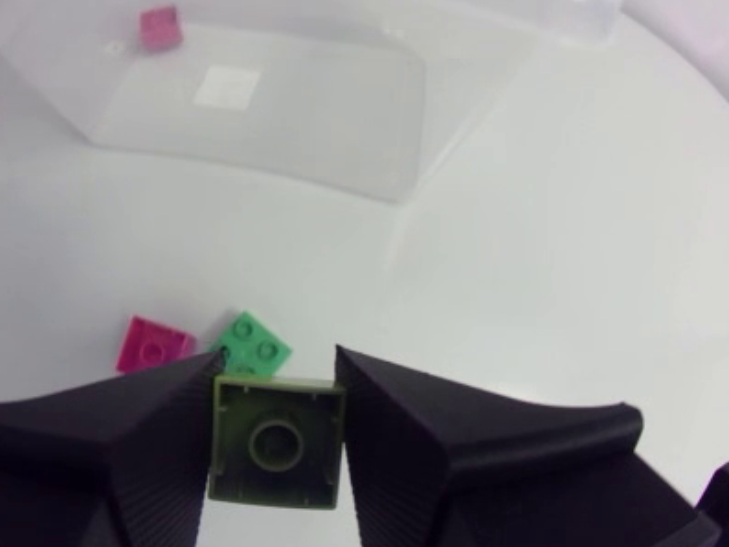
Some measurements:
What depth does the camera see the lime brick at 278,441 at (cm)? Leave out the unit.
9.5
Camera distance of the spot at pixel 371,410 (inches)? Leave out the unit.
3.1
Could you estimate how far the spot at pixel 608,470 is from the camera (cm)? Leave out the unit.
4.7
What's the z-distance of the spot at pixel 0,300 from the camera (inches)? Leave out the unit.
7.6
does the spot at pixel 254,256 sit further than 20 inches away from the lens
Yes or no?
No.
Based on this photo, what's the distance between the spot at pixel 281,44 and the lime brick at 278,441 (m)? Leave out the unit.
0.125
